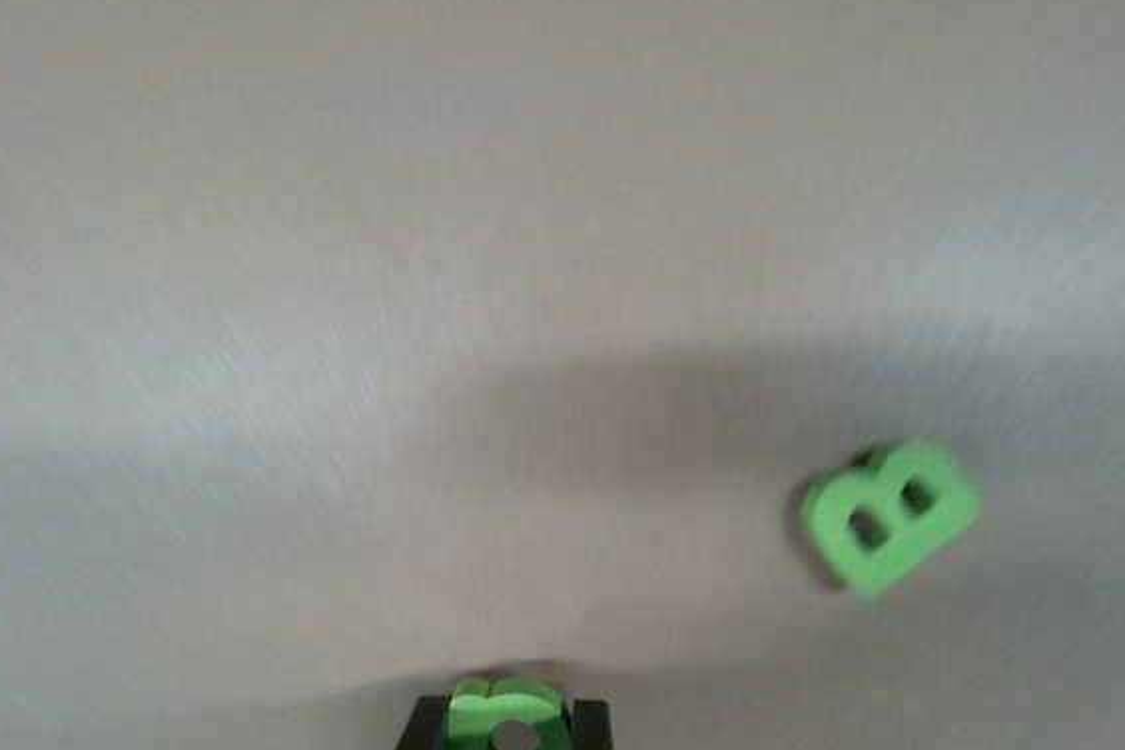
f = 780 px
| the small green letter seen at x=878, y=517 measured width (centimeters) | 3.3 |
